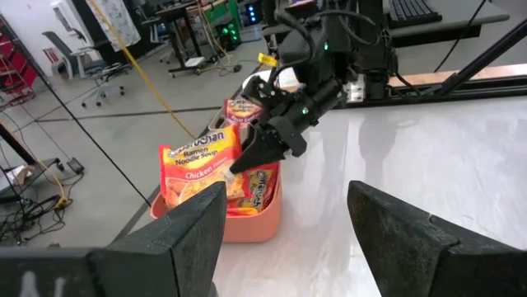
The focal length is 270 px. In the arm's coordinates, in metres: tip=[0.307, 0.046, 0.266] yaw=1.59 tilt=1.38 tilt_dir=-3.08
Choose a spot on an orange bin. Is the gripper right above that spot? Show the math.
Orange bin: at (262, 222)
Where the gripper would land: below the image
Offset right in the image ≈ -0.060 m
Offset up in the image ≈ 0.187 m
Image right, in the arm's axes = (cos(yaw), sin(yaw)) = (cos(1.59), sin(1.59)) = (-0.019, 1.000)
Image up, in the arm's axes = (-sin(yaw), cos(yaw)) = (-1.000, -0.019)
Move = offset right · image right + offset up · image up = -0.060 · (-0.019, 1.000) + 0.187 · (-1.000, -0.019) = (-0.186, -0.064) m
New position = tip + move = (0.307, 0.046) + (-0.186, -0.064) = (0.121, -0.018) m
Distance to move = √((-0.186)² + (-0.064)²) = 0.197 m
Lined up (within 0.02 m)? 0.197 ≥ 0.02, so no
